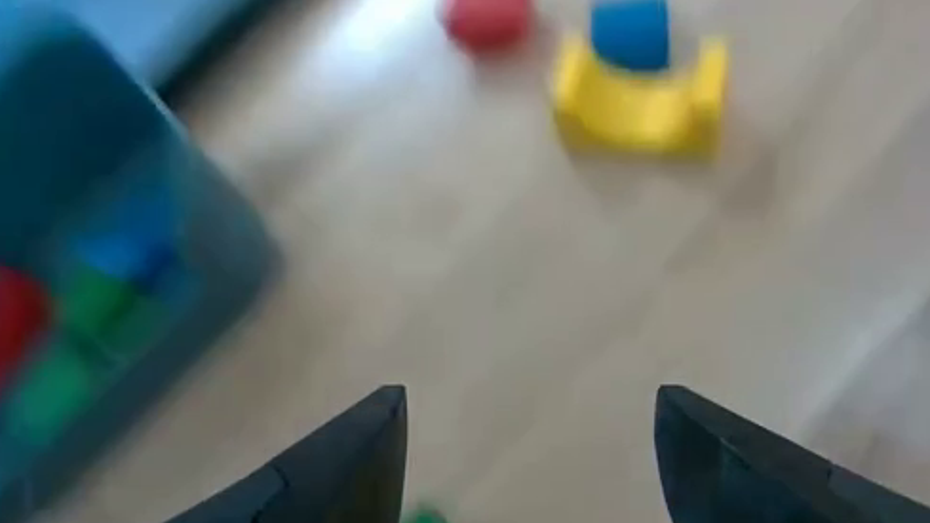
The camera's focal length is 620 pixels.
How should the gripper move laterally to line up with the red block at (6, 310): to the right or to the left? left
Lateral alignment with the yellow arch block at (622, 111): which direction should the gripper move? right
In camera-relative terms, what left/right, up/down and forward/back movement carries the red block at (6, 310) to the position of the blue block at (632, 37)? right: 294 mm, up: 110 mm and back: 54 mm
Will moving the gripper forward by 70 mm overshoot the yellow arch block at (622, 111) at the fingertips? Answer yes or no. no
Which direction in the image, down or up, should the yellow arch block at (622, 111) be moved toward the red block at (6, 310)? down
